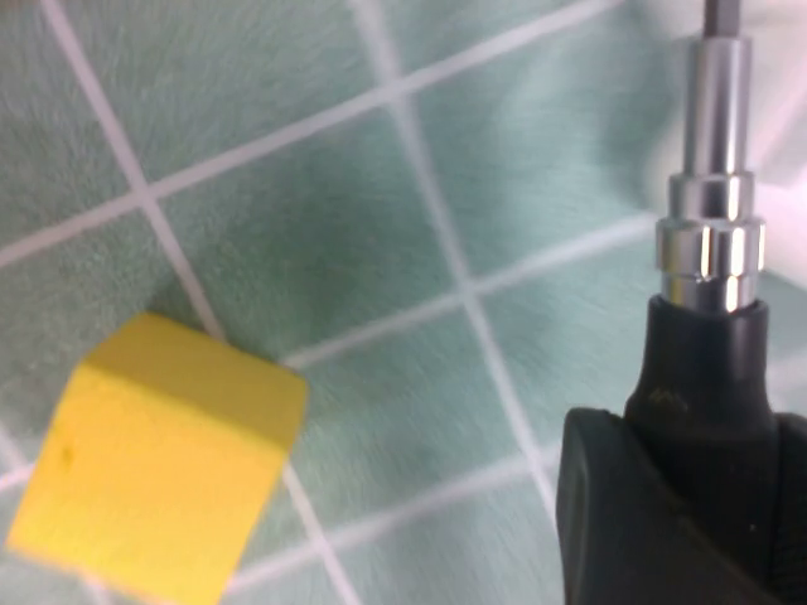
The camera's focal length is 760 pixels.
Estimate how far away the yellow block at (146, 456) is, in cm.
11.2
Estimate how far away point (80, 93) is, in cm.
13.7
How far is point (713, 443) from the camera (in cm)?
9.9
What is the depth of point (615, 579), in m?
0.067
